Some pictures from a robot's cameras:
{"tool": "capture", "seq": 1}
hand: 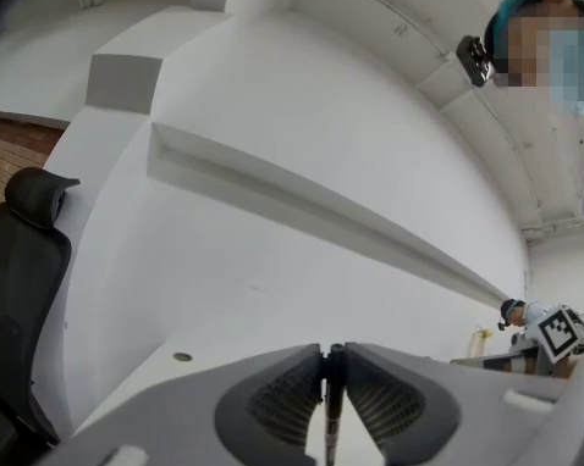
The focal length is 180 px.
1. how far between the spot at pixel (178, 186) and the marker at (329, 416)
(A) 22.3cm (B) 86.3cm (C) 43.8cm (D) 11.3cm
(B) 86.3cm
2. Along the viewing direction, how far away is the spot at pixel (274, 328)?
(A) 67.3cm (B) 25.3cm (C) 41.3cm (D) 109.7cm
(A) 67.3cm
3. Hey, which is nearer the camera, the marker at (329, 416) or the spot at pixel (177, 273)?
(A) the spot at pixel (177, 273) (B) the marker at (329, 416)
(B) the marker at (329, 416)
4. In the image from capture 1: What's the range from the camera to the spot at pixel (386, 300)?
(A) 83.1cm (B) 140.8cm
(A) 83.1cm
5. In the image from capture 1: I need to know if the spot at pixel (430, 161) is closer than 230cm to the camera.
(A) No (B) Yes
(B) Yes
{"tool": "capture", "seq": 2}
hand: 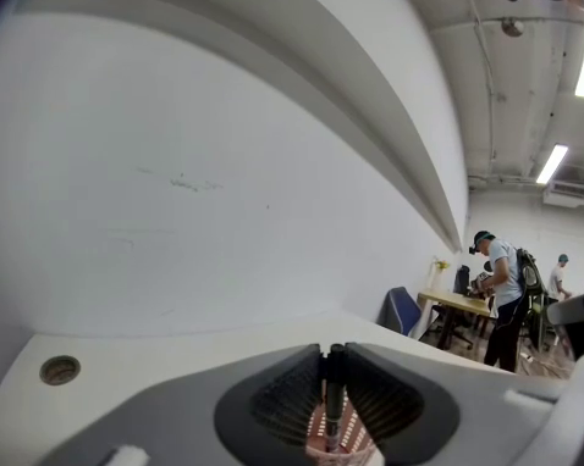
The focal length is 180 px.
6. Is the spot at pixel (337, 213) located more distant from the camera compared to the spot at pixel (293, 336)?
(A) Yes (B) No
(A) Yes
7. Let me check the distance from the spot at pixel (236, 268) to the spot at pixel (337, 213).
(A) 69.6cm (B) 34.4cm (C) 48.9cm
(B) 34.4cm
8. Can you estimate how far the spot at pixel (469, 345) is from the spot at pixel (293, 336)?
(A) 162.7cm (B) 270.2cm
(B) 270.2cm
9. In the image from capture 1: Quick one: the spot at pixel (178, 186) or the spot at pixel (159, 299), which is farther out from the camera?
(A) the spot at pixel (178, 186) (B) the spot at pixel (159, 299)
(A) the spot at pixel (178, 186)
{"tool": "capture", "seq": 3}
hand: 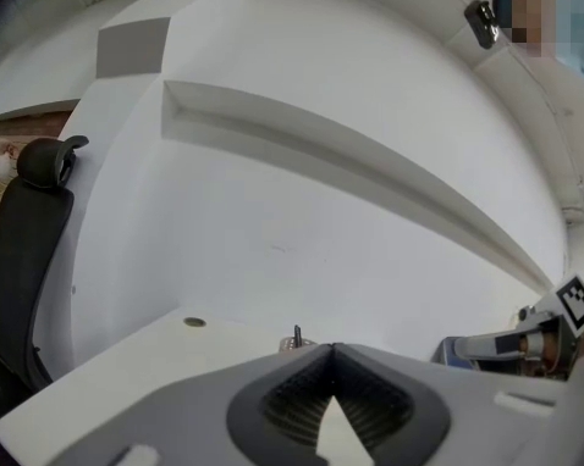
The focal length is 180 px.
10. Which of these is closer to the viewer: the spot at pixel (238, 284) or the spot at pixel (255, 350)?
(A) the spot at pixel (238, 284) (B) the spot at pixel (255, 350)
(B) the spot at pixel (255, 350)
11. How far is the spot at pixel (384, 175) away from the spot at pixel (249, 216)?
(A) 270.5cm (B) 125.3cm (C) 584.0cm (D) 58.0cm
(D) 58.0cm
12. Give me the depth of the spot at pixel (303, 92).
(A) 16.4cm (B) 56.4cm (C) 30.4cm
(B) 56.4cm
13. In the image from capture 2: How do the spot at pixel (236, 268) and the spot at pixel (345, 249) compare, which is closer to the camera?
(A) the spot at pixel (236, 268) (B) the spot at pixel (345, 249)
(A) the spot at pixel (236, 268)
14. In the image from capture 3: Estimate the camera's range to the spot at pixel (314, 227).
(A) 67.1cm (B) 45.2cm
(A) 67.1cm
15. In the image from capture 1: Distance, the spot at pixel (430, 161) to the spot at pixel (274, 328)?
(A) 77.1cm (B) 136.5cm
(B) 136.5cm
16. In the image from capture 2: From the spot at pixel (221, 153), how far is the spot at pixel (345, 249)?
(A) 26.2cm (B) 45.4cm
(B) 45.4cm
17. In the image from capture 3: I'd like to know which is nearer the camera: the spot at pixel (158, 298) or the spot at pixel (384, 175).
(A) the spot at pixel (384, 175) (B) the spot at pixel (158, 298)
(B) the spot at pixel (158, 298)
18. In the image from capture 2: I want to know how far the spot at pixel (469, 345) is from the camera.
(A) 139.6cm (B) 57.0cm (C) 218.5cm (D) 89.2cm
(A) 139.6cm
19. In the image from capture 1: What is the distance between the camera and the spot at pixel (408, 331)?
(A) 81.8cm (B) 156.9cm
(A) 81.8cm
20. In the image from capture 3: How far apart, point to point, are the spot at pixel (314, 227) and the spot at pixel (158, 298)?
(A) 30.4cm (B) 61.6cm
(B) 61.6cm
